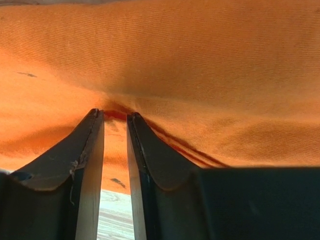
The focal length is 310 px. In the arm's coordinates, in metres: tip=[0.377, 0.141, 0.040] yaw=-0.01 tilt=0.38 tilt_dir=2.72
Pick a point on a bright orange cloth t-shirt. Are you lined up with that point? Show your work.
Bright orange cloth t-shirt: pixel (246, 51)
Going straight down, the gripper lands at: (119, 103)
Error right in the picture ≈ 0.048 m
Error up in the picture ≈ 0.050 m
Picture right, in the arm's axes = (cos(yaw), sin(yaw)) = (cos(-0.01), sin(-0.01)) = (1.000, -0.010)
Picture up, in the arm's axes = (-sin(yaw), cos(yaw)) = (0.010, 1.000)
Move = error right * picture right + error up * picture up = 0.048 * (1.000, -0.010) + 0.050 * (0.010, 1.000) = (0.049, 0.050) m
Goal = tip + move = (0.377, 0.141) + (0.049, 0.050) = (0.426, 0.191) m
Length of the move = sqrt(0.049^2 + 0.050^2) = 0.070 m
Lined up (within 0.02 m)? 0.070 >= 0.02, so no
